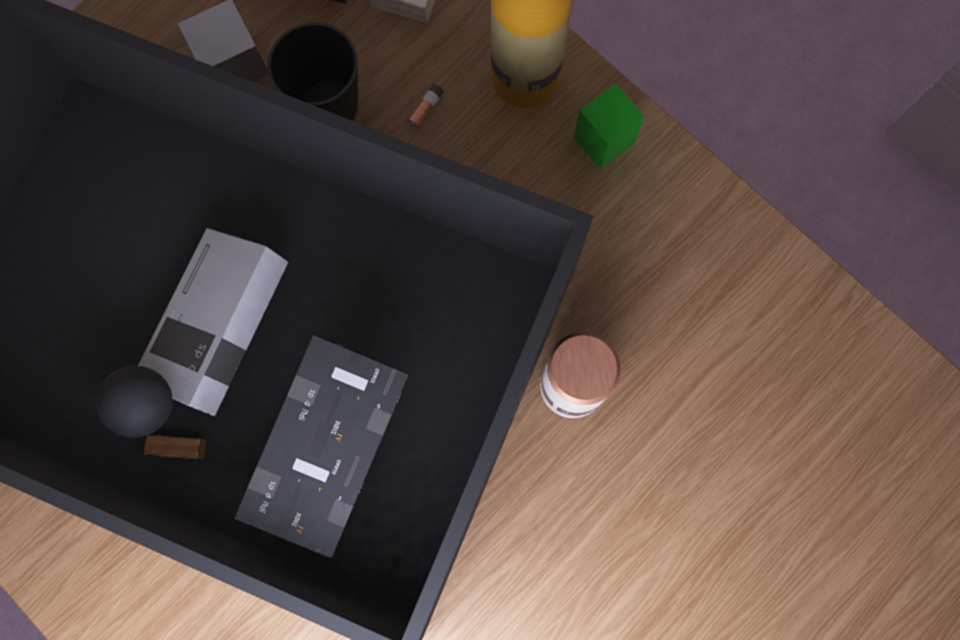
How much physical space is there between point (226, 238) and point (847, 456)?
65.8cm

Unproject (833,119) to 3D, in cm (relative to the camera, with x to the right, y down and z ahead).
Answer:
(70.8, -40.2, 184.3)

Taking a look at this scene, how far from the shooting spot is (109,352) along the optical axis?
947mm

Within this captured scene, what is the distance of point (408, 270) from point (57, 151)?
40.4 cm

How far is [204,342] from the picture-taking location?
885 millimetres

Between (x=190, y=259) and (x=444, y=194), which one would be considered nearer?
(x=444, y=194)

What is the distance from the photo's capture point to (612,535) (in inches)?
35.66

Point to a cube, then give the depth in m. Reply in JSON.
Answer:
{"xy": [223, 41], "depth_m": 0.954}

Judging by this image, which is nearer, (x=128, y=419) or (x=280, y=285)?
(x=128, y=419)

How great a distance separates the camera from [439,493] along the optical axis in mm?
913

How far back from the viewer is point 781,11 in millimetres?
1893

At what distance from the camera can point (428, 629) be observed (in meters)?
0.890

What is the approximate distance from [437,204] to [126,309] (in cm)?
34.5

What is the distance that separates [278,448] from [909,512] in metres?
0.614

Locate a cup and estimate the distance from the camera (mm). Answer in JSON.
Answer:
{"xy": [316, 68], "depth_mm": 982}

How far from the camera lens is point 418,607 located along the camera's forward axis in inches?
28.78

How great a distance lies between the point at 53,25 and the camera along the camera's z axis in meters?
0.865

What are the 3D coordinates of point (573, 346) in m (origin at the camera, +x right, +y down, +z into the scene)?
(0.084, 0.024, 0.821)
